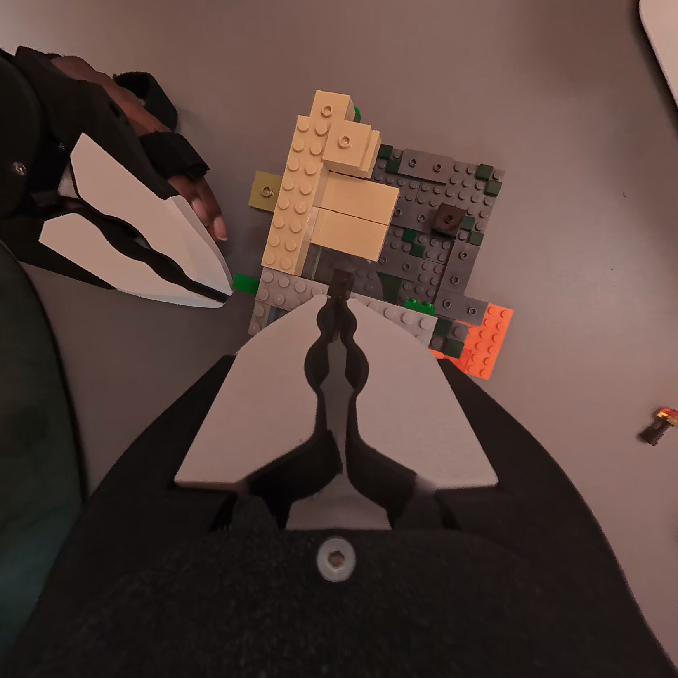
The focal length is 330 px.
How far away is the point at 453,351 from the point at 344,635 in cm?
19.0

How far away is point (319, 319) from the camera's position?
0.114 metres

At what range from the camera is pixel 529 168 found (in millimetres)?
202

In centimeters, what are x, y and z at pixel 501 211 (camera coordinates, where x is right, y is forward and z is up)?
(10.3, 20.8, 8.2)

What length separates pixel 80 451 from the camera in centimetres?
30.7

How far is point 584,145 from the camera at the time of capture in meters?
0.194

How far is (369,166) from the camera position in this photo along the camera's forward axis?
0.133m

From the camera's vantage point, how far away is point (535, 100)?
197 mm

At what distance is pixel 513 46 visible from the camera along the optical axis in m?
0.196

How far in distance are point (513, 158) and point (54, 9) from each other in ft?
1.264

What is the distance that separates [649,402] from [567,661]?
0.738 ft

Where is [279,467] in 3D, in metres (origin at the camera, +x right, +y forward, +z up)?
(-0.012, 0.067, -0.025)

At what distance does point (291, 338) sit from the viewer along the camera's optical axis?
10.4cm

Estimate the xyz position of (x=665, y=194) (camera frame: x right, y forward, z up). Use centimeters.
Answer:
(18.7, 18.8, 8.3)

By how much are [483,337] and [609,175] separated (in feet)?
0.387

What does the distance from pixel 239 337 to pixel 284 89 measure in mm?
183

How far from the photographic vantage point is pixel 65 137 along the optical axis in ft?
0.463

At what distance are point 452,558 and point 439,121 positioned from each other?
24.0 centimetres
